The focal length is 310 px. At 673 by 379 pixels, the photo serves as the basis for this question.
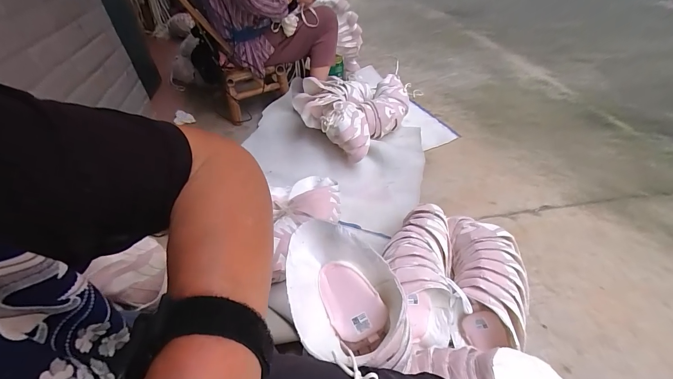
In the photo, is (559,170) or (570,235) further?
(559,170)

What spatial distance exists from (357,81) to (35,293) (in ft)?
4.466

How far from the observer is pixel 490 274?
70.1 centimetres

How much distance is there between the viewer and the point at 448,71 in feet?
6.175

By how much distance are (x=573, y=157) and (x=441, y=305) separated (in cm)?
96.5

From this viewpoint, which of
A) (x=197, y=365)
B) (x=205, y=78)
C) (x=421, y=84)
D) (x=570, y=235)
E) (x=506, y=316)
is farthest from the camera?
(x=421, y=84)

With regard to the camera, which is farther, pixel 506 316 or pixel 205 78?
pixel 205 78

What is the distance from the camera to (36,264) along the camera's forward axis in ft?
0.517

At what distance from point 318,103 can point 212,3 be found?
1.702ft

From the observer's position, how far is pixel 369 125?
4.076 feet

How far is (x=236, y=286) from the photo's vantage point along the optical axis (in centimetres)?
17.4

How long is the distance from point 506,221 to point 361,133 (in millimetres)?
566

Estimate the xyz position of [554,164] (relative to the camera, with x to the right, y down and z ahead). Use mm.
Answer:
(842, -97, 1205)

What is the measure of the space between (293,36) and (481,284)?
112.4cm

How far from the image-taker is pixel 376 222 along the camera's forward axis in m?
1.043

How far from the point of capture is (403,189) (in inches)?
43.72

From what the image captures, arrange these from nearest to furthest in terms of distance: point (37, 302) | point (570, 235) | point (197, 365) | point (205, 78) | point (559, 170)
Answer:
point (197, 365) → point (37, 302) → point (570, 235) → point (559, 170) → point (205, 78)

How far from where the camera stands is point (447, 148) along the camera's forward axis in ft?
4.285

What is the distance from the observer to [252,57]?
1.248 m

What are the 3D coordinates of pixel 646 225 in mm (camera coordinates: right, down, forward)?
(982, 115, 989)

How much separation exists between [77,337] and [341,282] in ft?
1.076

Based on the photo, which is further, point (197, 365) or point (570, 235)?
point (570, 235)

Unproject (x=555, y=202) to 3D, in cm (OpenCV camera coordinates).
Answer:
(74.0, 4.3, 105.6)
